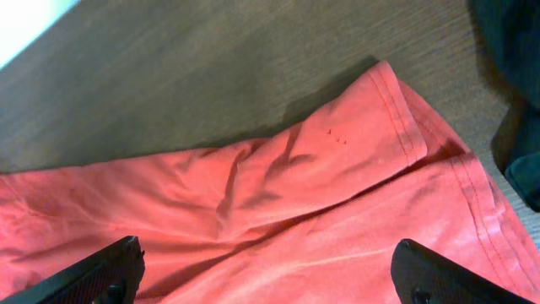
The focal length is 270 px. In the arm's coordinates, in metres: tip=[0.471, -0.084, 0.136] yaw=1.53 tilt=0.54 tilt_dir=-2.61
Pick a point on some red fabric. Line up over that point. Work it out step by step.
Red fabric: pixel (271, 219)
Going straight down, the gripper lands at: (316, 199)
Offset right in the image ≈ -0.036 m
Offset up in the image ≈ -0.018 m
Image right, in the arm's axes = (cos(yaw), sin(yaw)) = (cos(1.53), sin(1.53)) = (0.041, 0.999)
Image up, in the arm's axes = (-sin(yaw), cos(yaw)) = (-0.999, 0.041)
Move = offset right × image right + offset up × image up = -0.036 × (0.041, 0.999) + (-0.018) × (-0.999, 0.041) = (0.017, -0.037) m
New position = tip + move = (0.471, -0.084) + (0.017, -0.037) = (0.488, -0.121) m
Distance to move = √(0.017² + (-0.037)²) = 0.041 m
Lined up before moving (within 0.02 m)? 0.041 ≥ 0.02, so no
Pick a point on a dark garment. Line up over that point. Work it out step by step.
Dark garment: pixel (507, 17)
Going straight down, the gripper lands at: (316, 199)
Offset right in the image ≈ 0.125 m
Offset up in the image ≈ 0.125 m
Image right, in the arm's axes = (cos(yaw), sin(yaw)) = (cos(1.53), sin(1.53)) = (0.041, 0.999)
Image up, in the arm's axes = (-sin(yaw), cos(yaw)) = (-0.999, 0.041)
Move = offset right × image right + offset up × image up = 0.125 × (0.041, 0.999) + 0.125 × (-0.999, 0.041) = (-0.120, 0.130) m
New position = tip + move = (0.471, -0.084) + (-0.120, 0.130) = (0.351, 0.046) m
Distance to move = √((-0.120)² + 0.130²) = 0.177 m
Lined up before moving (within 0.02 m)? 0.177 ≥ 0.02, so no
